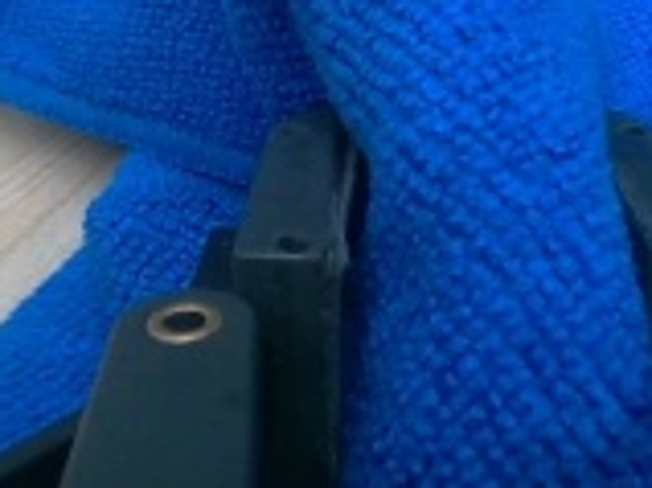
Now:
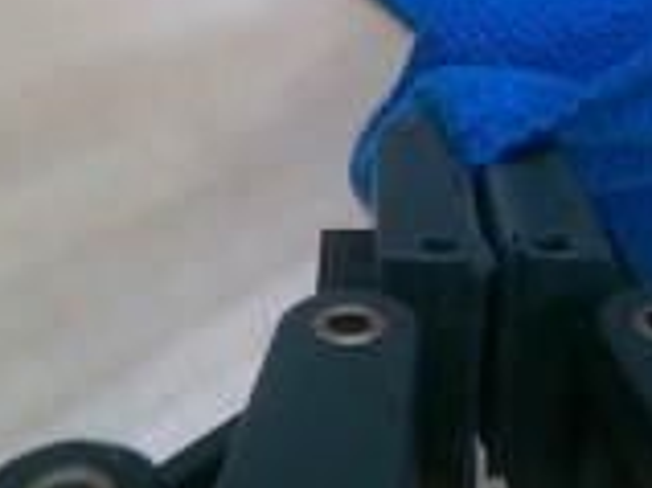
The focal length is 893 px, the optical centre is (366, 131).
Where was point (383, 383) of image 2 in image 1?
on the gripper
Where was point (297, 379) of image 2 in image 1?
on the gripper
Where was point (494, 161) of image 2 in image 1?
on the gripper
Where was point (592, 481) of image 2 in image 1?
on the gripper
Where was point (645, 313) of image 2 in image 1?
on the gripper
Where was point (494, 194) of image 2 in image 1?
on the gripper
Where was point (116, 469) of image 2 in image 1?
on the gripper
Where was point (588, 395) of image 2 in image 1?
on the gripper
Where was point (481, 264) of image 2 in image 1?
on the gripper
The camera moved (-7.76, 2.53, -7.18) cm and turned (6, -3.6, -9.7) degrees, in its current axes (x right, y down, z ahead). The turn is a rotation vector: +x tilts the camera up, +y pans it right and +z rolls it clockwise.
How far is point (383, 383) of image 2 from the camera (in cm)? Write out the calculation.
Same point in image 1: it moves with the camera, so can't triangulate
Depth ≈ 6.5 cm
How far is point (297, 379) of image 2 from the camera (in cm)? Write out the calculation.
Same point in image 1: it moves with the camera, so can't triangulate
Depth ≈ 6.5 cm
